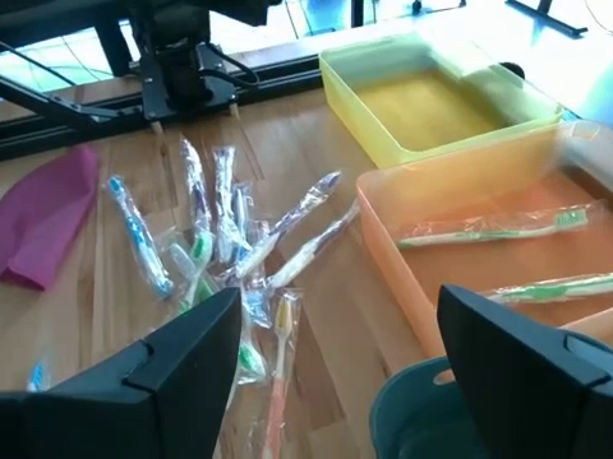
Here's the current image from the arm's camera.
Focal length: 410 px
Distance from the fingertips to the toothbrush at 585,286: 12 inches.
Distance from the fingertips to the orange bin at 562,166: 17 inches.
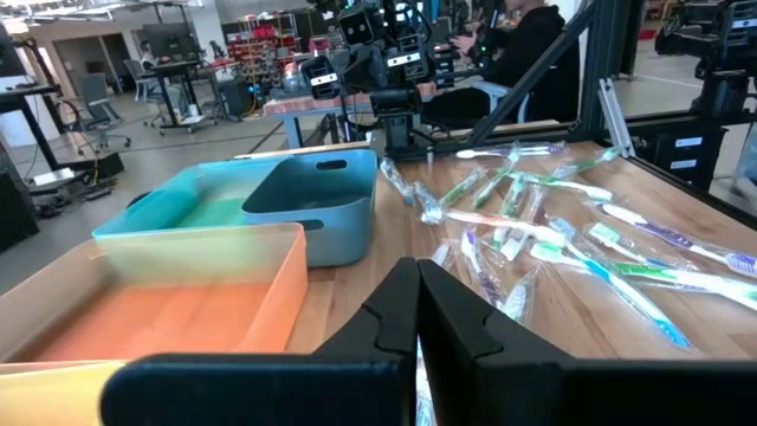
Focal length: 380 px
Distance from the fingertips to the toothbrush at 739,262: 15 inches.
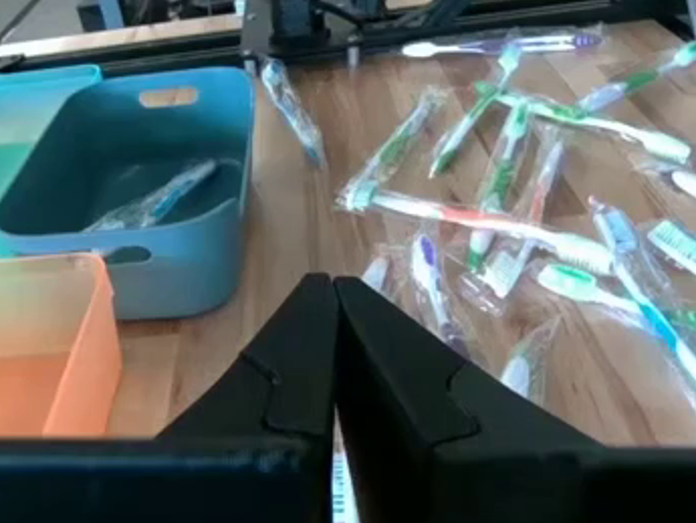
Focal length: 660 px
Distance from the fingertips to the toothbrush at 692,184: 16 inches.
